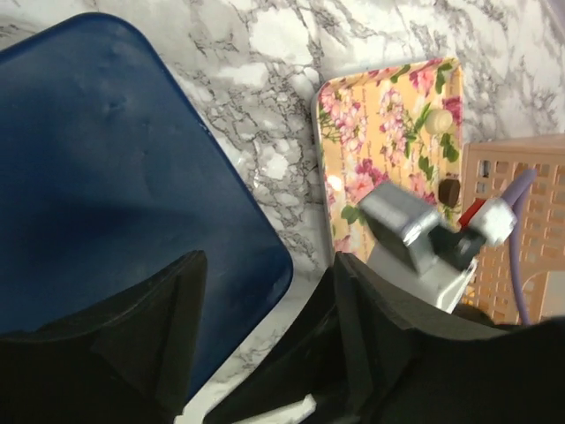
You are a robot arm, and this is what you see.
### A time-of-flight sensor at the camera times light round trips. Which gives the longer round trip: the brown chocolate at <450, 187> or the blue lid at <118, 183>?
the brown chocolate

### Starting at the camera, which would the arm touch after the shorter straight move, the blue lid at <118, 183> or the brown chocolate at <450, 187>?
the blue lid

### Scanning sideways across the image, starting from which edge, left or right, would the brown chocolate at <450, 187> turn up later?
left

### If the left side of the image is trimmed away right up to the gripper, is the blue lid at <118, 183> removed?
yes

### If a zoomed-in crop is centered on the brown chocolate at <450, 187> and I want it on the blue lid at <118, 183> instead, which way do I slide the crop, left or right?
left

